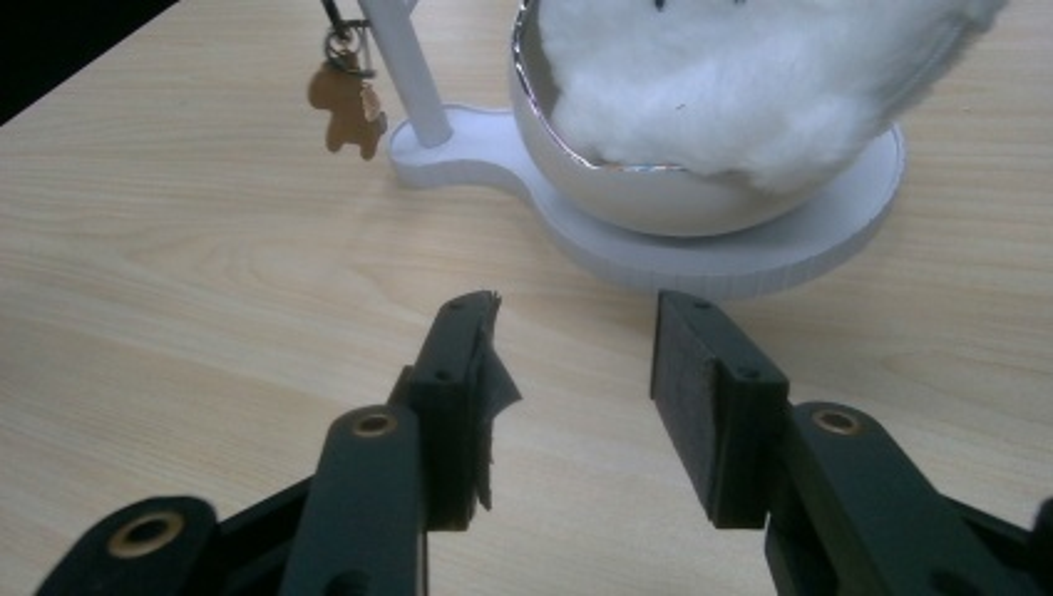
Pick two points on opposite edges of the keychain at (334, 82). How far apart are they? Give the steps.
Real size ≈ 3.2 cm
Edge pixels: (309, 87), (372, 76)
Apparent size = √((372 - 309)² + (87 - 76)²) = 64 px
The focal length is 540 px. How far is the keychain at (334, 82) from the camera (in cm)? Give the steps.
Distance = focal length · real size / apparent size = 540 · 3.2 / 64 = 27.0 cm
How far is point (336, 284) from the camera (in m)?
0.266
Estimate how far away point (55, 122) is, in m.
0.448
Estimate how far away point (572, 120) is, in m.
0.181
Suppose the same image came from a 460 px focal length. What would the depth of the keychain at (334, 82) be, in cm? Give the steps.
Distance = focal length · real size / apparent size = 460 · 3.2 / 64 = 23.0 cm
